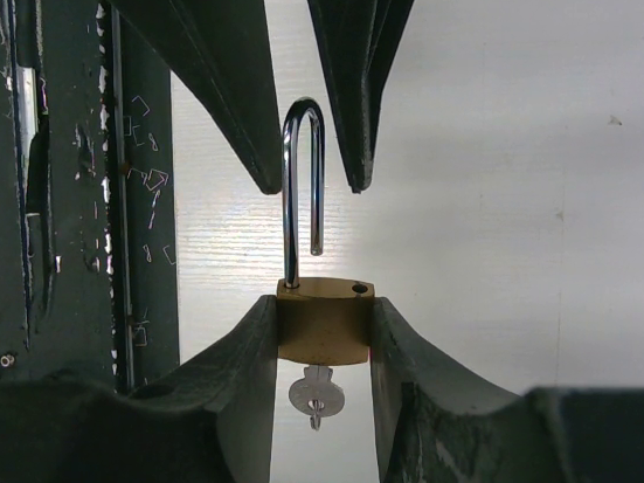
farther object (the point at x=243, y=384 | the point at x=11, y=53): point at x=11, y=53
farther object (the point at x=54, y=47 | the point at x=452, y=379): point at x=54, y=47
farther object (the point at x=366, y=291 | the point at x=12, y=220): point at x=12, y=220
